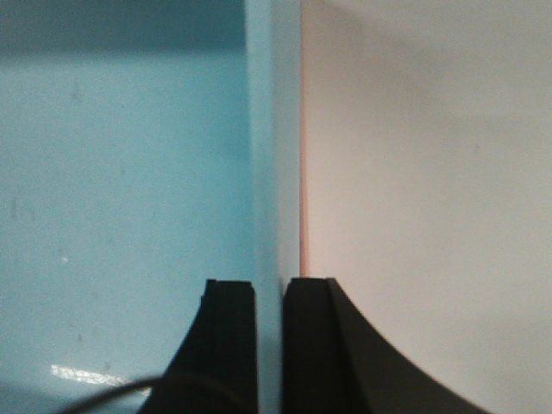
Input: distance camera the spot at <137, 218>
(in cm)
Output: 21.5 centimetres.
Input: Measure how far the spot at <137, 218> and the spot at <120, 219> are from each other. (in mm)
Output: I get 9 millimetres.
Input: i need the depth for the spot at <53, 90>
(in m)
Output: Looks like 0.207 metres.
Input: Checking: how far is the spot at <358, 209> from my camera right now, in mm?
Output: About 292 millimetres.
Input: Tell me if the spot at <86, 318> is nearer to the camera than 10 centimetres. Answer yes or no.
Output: no
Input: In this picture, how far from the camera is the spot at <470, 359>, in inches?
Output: Approximately 11.4 inches.
